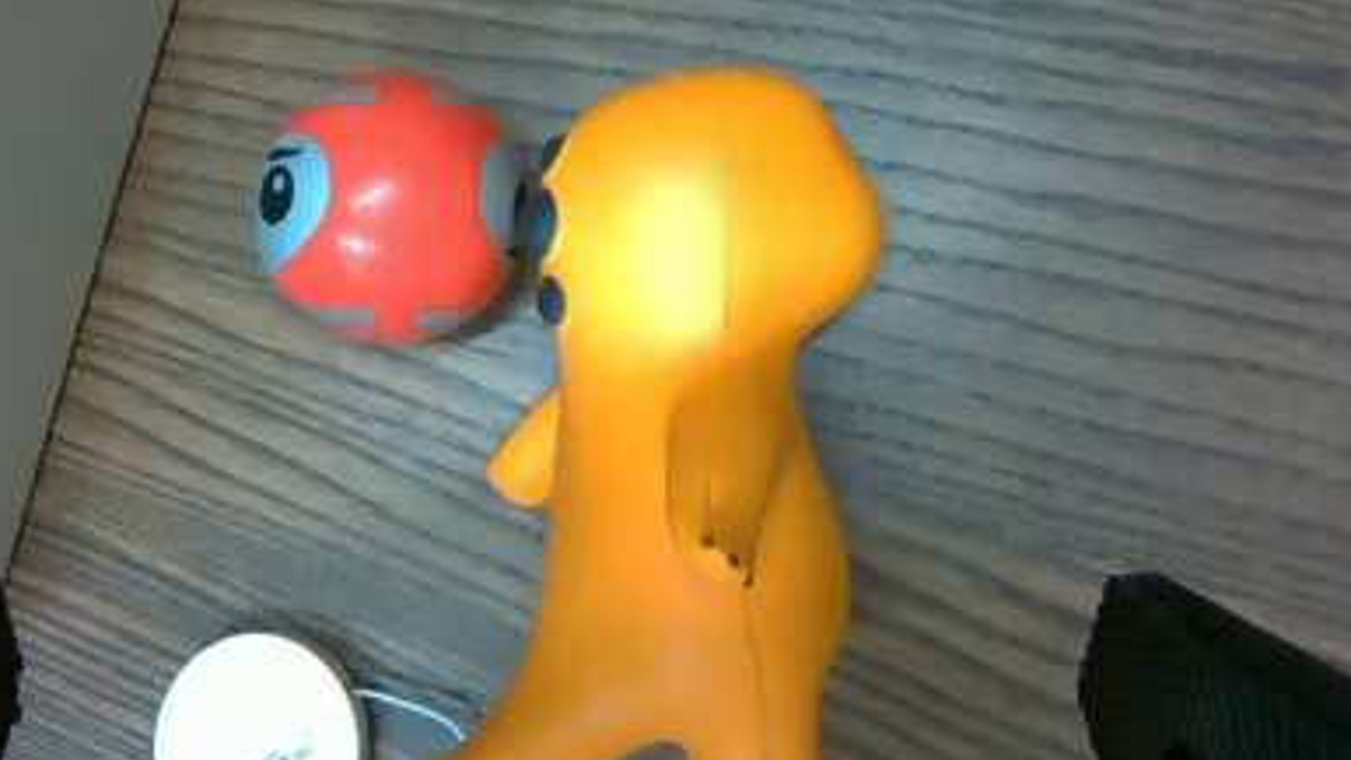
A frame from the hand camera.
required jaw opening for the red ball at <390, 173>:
0.053 metres
